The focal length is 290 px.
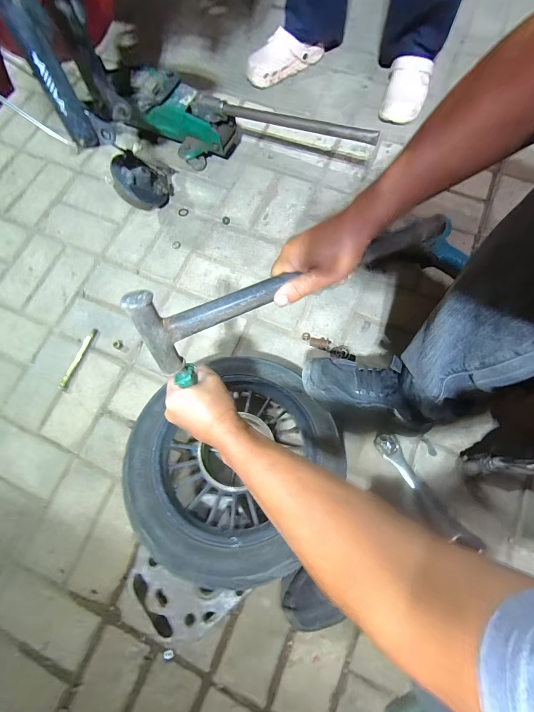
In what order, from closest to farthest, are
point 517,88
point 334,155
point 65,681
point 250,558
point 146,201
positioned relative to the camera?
point 517,88 < point 250,558 < point 65,681 < point 146,201 < point 334,155

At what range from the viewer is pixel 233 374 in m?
0.544

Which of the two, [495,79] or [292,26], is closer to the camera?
[495,79]

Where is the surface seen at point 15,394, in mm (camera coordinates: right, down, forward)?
(-526, 81, 615)

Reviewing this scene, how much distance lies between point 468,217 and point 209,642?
1019 mm

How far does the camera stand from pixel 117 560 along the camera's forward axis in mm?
531

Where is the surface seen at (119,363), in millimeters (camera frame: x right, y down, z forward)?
(-314, 16, 627)

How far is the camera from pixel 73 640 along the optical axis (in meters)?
0.499

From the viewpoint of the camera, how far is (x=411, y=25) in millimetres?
666

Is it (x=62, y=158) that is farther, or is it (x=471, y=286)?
(x=62, y=158)

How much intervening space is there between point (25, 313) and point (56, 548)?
1.613ft

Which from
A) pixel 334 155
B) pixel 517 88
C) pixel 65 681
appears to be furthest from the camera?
pixel 334 155

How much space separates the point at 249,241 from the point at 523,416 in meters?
0.644

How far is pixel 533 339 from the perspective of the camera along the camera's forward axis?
0.243 meters

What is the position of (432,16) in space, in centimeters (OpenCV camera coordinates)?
(36.0, -73.7, 63.9)

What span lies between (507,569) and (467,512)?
435mm

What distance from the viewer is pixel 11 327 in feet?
2.142

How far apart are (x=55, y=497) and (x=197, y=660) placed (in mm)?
381

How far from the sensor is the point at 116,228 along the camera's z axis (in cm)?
72.5

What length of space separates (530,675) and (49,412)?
2.410 feet

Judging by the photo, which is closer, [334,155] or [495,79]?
[495,79]

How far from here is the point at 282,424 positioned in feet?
1.914

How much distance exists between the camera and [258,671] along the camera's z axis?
478mm
